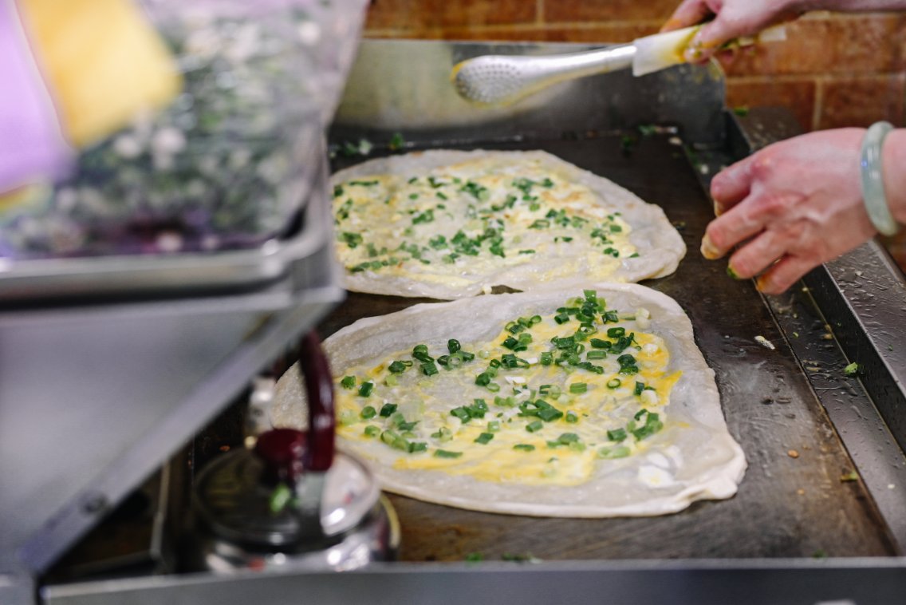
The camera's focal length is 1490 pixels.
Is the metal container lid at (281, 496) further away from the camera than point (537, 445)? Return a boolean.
False
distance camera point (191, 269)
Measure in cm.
73.3 centimetres.
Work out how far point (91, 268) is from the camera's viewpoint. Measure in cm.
72.8 centimetres.
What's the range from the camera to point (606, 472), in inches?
37.2 inches.
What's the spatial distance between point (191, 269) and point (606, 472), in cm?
33.5 centimetres.
